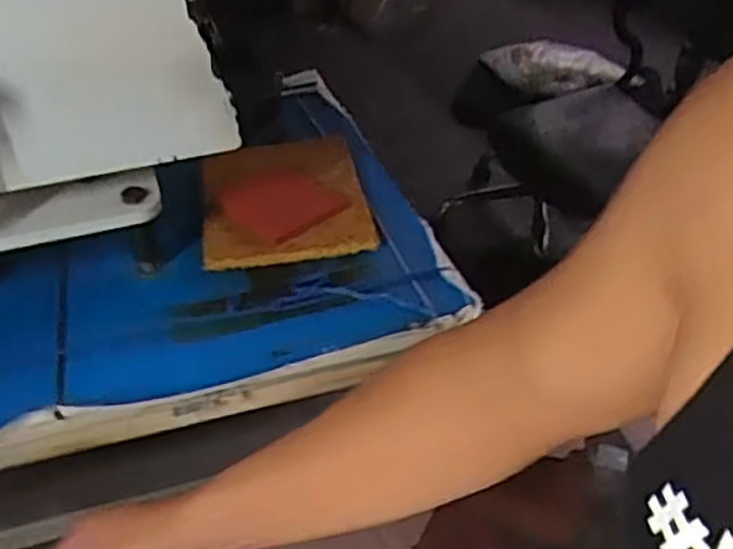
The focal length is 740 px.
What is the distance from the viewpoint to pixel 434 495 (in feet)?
1.47

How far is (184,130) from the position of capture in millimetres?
512

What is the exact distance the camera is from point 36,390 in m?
0.47

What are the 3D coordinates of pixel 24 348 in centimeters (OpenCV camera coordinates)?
(-24.0, 5.2, 49.5)

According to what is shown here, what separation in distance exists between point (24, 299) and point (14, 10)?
20.0 cm

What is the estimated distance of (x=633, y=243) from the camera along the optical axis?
325 mm

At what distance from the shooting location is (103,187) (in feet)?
1.73

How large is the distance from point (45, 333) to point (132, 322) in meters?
0.06

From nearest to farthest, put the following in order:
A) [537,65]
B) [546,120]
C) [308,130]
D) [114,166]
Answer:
[114,166] < [308,130] < [546,120] < [537,65]

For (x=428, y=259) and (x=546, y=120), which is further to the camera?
(x=546, y=120)

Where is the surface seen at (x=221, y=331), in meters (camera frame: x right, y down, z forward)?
(-0.104, 0.041, 0.517)

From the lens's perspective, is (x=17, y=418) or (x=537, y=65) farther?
(x=537, y=65)

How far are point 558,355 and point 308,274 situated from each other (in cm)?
25.1

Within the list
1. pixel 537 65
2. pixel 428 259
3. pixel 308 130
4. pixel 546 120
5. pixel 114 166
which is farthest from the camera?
pixel 537 65

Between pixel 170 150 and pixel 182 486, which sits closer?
pixel 170 150

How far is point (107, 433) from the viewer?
493mm

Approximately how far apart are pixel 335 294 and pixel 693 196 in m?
0.30

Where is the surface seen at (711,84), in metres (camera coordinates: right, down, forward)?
(0.124, -0.069, 0.289)

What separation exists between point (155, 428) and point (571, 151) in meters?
1.54

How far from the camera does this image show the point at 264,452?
46.0 cm

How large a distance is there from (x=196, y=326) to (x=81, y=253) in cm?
11.1

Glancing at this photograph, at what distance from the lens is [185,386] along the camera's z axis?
1.626ft

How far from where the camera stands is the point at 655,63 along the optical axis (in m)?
2.09
